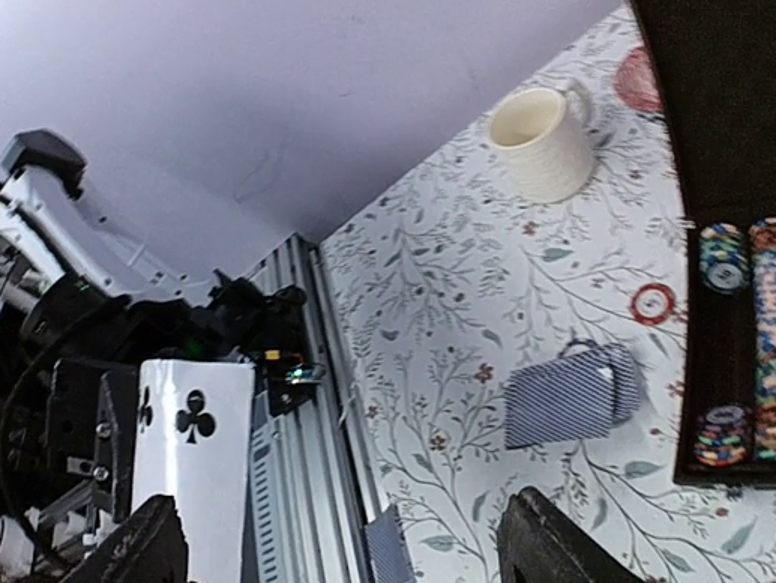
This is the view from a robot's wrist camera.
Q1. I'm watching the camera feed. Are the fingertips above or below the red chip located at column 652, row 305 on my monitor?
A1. below

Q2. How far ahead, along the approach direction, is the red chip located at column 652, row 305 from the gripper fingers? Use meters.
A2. 0.253 meters

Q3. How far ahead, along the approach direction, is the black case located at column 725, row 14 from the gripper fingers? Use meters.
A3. 0.262 meters

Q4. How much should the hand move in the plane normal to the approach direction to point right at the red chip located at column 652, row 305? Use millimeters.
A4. 262 millimeters right; 105 millimeters down

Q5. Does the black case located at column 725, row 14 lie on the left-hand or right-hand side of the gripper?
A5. right

